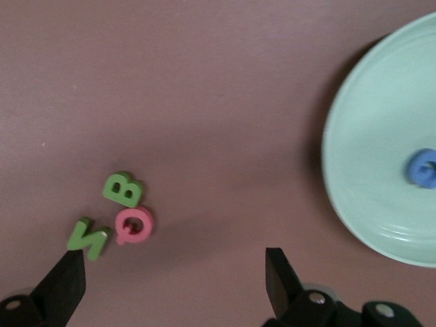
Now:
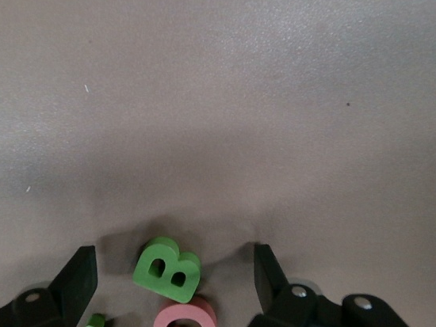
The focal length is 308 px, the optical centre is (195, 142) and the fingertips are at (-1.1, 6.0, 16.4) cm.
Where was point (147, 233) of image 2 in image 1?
[111, 169]
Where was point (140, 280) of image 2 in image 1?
[107, 195]
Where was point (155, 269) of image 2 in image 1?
[115, 188]
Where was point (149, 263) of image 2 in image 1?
[111, 185]
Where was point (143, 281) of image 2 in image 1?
[108, 195]
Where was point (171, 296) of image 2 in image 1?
[124, 203]
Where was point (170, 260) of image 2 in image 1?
[123, 183]
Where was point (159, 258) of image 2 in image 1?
[117, 182]
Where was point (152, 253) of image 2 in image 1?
[113, 179]
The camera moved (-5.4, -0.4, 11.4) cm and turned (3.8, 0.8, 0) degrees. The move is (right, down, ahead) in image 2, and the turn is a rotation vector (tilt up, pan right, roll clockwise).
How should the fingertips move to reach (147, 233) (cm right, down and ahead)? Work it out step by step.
Match in image 1: (111, 169)
Lens distortion: small
Corrected for the turn = (111, 169) rotated by (-3.8, -0.8, 0) degrees = (106, 190)
Parallax in y = 190 - 233 = -43 px
Pixels from centre = 190 - 142 = 48 px
Depth = (focal length · move down - pixels from centre · move ahead) / parallax = (308 · (-0.4) - 48 · 11.4) / (-43) = (-123.2 - 547.2) / (-43) = -670.4 / (-43) = 15.6 cm
Right of the camera = (x - centre x) · depth / focal length = (147 - 195) · 15.6 / 308 = -2.4 cm
Down from the camera = (y - centre y) · depth / focal length = (233 - 142) · 15.6 / 308 = 4.6 cm
Offset = (right, down, depth) - fingertips = (-2.4, 4.6, 15.6) - (-1.1, 6.0, 16.4) = (-1.3, -1.4, -0.8) cm
Would the fingertips close on that exact spot? maybe
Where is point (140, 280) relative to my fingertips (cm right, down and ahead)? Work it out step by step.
Match in image 1: (107, 195)
Lens distortion: small
Corrected for the turn = (107, 195) rotated by (-3.8, -0.8, 0) degrees = (101, 217)
Parallax in y = 217 - 280 = -63 px
Pixels from centre = 217 - 142 = 75 px
Depth = (focal length · move down - pixels from centre · move ahead) / parallax = (308 · (-0.4) - 75 · 11.4) / (-63) = (-123.2 - 855) / (-63) = -978.2 / (-63) = 15.5 cm
Right of the camera = (x - centre x) · depth / focal length = (140 - 195) · 15.5 / 308 = -2.8 cm
Down from the camera = (y - centre y) · depth / focal length = (280 - 142) · 15.5 / 308 = 6.9 cm
Offset = (right, down, depth) - fingertips = (-2.8, 6.9, 15.5) - (-1.1, 6.0, 16.4) = (-1.7, 0.9, -0.9) cm
Would the fingertips close on that exact spot? yes
